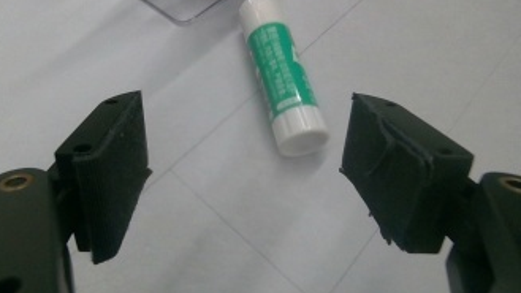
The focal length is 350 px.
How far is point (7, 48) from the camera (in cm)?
21.4
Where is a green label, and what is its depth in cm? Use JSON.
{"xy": [281, 72], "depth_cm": 17.2}
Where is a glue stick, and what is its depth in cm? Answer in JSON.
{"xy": [296, 119], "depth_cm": 15.8}
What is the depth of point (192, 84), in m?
0.199
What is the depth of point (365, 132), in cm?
9.8
